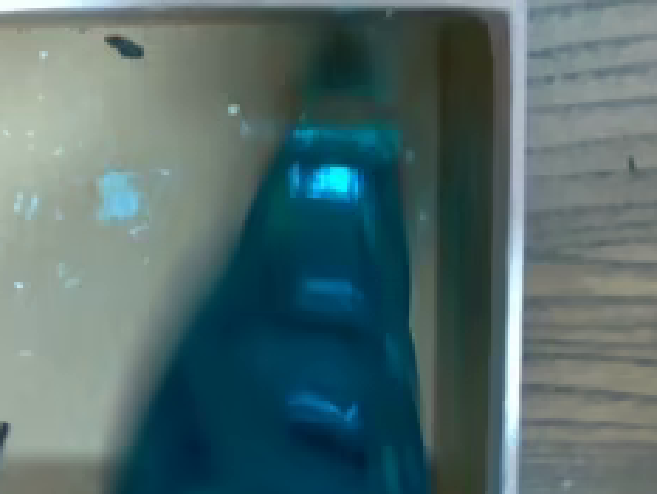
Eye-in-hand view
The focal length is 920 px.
(1) Taking 6 inches as the threshold, is the spot at pixel (638, 328) beyond it from the camera? Answer yes or no.
Solution: Yes
(2) How far away from the viewer does the spot at pixel (534, 139) sit? No need to be exact. Reply in plain English.
Solution: The spot at pixel (534, 139) has a depth from the camera of 9 inches.
(3) How far does the spot at pixel (376, 134) lie from the point of view of this shot? No need to be exact. Reply in plain English.
Solution: In camera coordinates, the spot at pixel (376, 134) has a depth of 9 inches.
(4) How far apart, point to point, are the spot at pixel (376, 134) and the spot at pixel (568, 247)? No need to be exact. Reply in plain English.
Solution: The actual distance between the spot at pixel (376, 134) and the spot at pixel (568, 247) is close to 2 inches.
(5) Camera-to-spot at pixel (345, 69) range? No need to be exact. Reply in plain English.
Solution: By my estimate, the spot at pixel (345, 69) is 9 inches from the camera.
